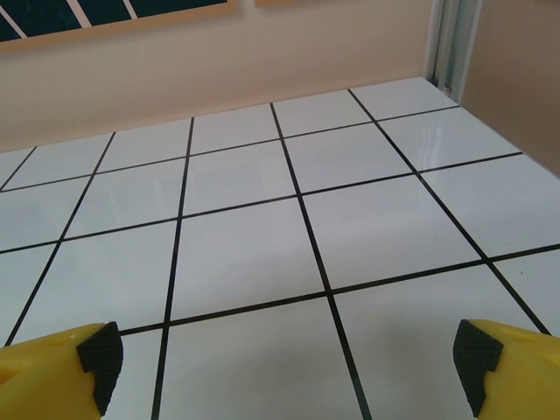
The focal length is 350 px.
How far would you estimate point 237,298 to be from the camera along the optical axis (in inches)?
8.44

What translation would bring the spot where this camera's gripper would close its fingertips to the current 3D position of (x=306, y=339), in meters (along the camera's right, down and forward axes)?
(0.013, 0.034, 0.095)

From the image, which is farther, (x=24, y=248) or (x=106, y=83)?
(x=106, y=83)

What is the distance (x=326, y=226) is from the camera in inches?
9.98

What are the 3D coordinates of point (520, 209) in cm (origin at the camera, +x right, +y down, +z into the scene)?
(17.0, -0.3, 24.2)

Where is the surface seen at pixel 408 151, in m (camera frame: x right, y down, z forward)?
(0.117, -0.056, 0.314)

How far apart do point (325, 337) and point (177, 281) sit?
4.15 inches

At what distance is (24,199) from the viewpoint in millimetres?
337

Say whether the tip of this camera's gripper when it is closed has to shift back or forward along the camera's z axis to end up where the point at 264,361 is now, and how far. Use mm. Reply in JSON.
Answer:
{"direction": "forward", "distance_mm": 88}

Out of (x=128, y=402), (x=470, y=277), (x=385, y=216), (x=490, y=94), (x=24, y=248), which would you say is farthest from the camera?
(x=490, y=94)

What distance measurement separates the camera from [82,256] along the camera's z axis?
26.2cm

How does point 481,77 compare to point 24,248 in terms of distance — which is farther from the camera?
point 481,77

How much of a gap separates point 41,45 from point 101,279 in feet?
1.06

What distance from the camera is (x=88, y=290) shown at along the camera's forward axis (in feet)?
0.77

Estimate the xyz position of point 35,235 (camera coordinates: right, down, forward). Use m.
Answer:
(-0.207, 0.019, 0.290)

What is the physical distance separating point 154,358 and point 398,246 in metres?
0.17

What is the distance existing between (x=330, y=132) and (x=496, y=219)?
0.588 ft

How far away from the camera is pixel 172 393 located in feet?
0.57

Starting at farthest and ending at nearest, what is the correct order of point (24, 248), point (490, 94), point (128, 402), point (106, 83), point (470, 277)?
point (106, 83) > point (490, 94) > point (24, 248) > point (470, 277) > point (128, 402)

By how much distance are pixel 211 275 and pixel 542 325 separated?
0.625ft

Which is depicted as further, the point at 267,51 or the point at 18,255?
the point at 267,51

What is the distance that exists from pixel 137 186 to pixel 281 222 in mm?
153

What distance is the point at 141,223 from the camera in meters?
0.28

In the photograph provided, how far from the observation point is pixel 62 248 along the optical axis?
0.896 ft

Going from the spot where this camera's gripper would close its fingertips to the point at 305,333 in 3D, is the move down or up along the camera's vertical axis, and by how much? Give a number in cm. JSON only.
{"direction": "down", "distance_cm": 3.2}

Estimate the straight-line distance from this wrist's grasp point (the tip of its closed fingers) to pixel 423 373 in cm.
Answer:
10.9

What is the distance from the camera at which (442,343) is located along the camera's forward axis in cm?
17.7
